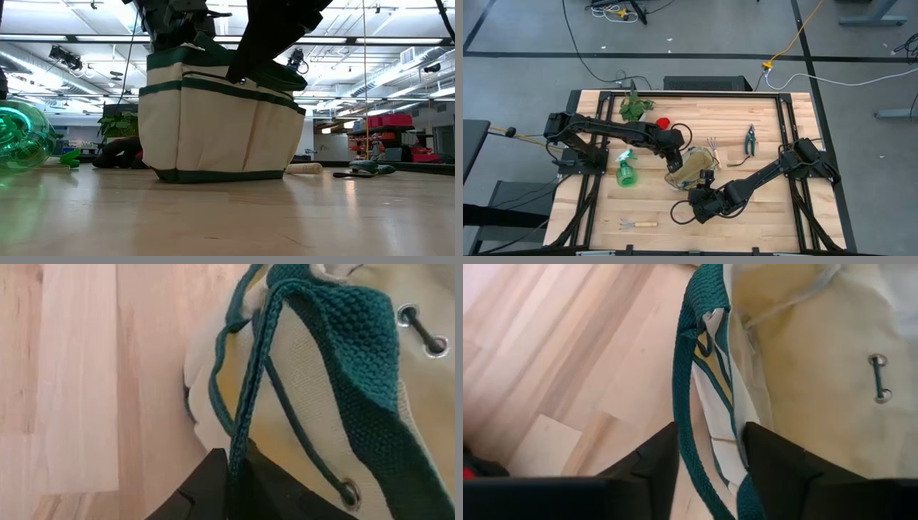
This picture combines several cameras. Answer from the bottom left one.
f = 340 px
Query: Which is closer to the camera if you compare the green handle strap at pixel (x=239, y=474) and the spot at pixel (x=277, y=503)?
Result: the spot at pixel (x=277, y=503)
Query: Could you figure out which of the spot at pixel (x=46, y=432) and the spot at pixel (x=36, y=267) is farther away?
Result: the spot at pixel (x=36, y=267)
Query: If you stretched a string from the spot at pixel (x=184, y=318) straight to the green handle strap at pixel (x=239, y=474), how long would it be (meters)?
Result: 0.169 metres
